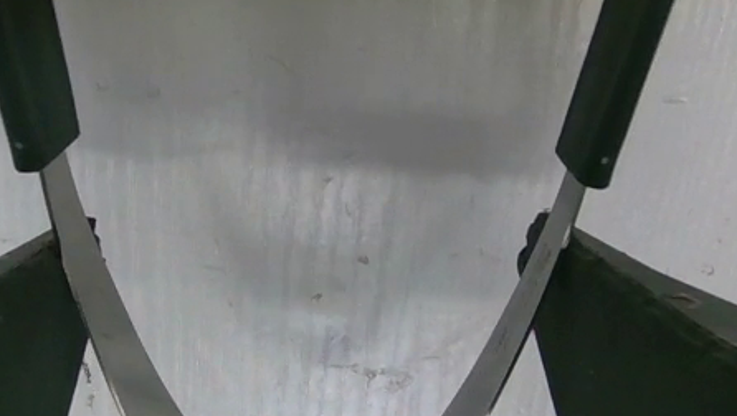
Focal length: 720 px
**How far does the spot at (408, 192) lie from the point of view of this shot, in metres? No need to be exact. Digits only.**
0.17

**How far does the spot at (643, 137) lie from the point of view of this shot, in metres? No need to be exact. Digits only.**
0.17

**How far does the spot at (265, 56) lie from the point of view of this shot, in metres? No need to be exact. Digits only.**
0.16

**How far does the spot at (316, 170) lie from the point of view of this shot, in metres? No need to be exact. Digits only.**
0.17

